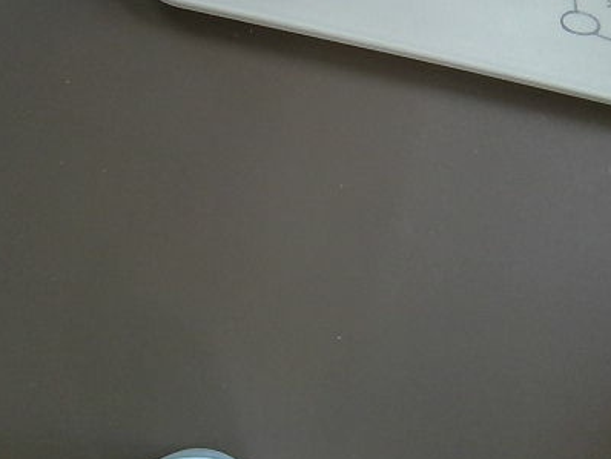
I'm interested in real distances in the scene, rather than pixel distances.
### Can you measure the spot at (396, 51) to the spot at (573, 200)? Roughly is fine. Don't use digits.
four inches

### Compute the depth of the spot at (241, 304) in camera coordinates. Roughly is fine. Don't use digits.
thirteen inches

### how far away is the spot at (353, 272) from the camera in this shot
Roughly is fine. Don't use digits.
thirteen inches

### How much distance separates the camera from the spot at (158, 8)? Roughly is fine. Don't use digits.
thirteen inches

